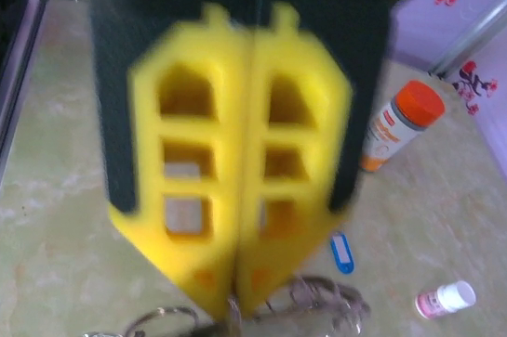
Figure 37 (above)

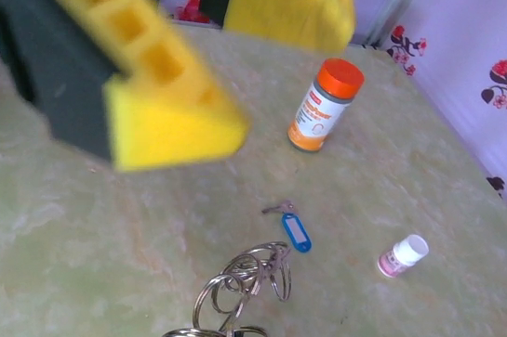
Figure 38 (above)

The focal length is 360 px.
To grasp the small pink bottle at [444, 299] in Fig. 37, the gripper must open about 2.8 centimeters.
